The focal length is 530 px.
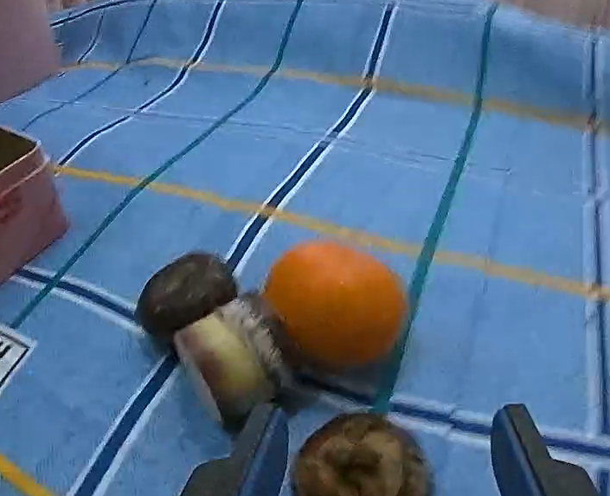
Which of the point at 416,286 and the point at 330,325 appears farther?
the point at 416,286

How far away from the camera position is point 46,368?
0.186 metres

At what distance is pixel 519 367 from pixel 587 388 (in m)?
0.025

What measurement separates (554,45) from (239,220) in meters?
0.242

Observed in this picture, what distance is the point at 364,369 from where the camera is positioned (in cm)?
17.8

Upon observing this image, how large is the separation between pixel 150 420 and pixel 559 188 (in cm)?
22.5

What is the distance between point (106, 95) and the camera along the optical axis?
15.82 inches

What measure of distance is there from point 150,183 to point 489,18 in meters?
0.254

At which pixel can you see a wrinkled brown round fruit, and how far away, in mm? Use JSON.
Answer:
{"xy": [361, 480], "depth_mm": 125}

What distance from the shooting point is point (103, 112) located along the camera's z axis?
373mm

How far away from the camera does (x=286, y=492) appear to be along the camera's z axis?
14.3cm

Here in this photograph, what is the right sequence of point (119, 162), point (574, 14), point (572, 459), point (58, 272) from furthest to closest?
point (574, 14)
point (119, 162)
point (58, 272)
point (572, 459)

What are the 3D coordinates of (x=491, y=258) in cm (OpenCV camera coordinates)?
(7.9, 0.4, 21.7)

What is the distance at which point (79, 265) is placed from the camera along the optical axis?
0.759ft

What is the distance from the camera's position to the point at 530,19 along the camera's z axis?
0.331 meters

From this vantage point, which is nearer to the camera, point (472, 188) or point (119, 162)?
point (472, 188)

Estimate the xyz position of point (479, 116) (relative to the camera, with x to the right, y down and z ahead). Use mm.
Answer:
(109, -85, 319)

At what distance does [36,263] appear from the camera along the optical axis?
0.782 ft

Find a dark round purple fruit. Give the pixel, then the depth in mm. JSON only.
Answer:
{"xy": [186, 294], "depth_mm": 180}

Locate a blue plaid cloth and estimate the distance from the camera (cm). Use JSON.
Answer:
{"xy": [554, 169], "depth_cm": 27.1}
